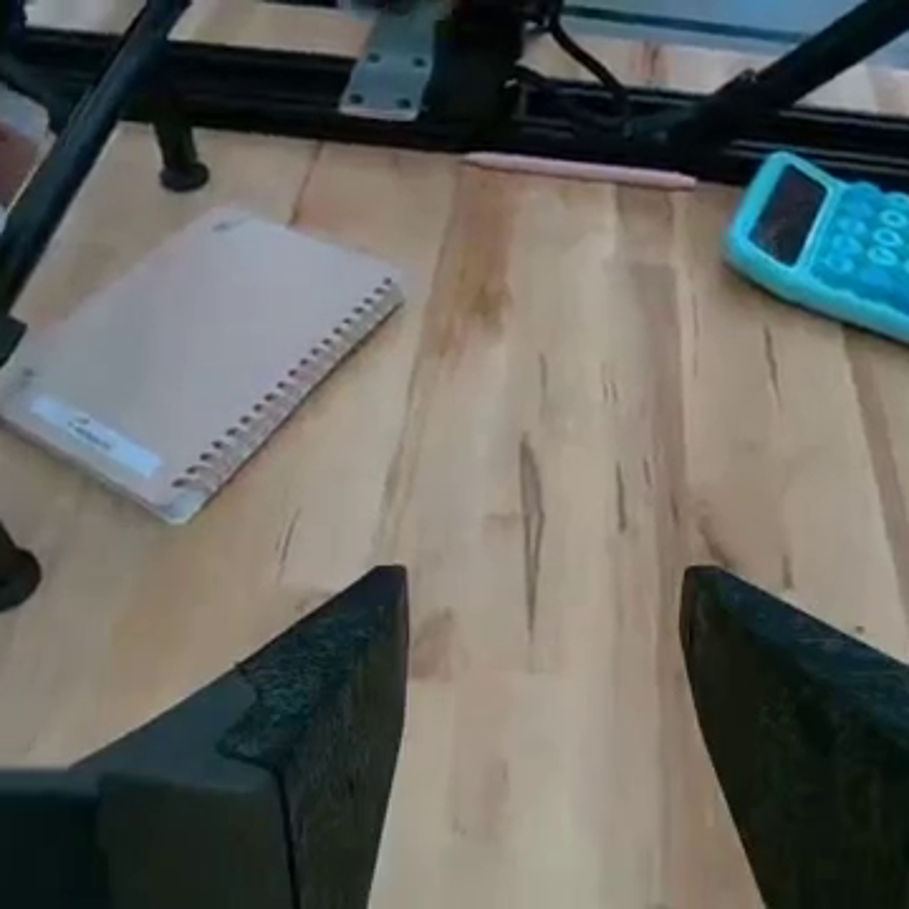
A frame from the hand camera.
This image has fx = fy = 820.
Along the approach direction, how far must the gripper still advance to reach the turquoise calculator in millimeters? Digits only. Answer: 346
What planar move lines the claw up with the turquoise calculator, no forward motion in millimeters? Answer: right 207, up 8
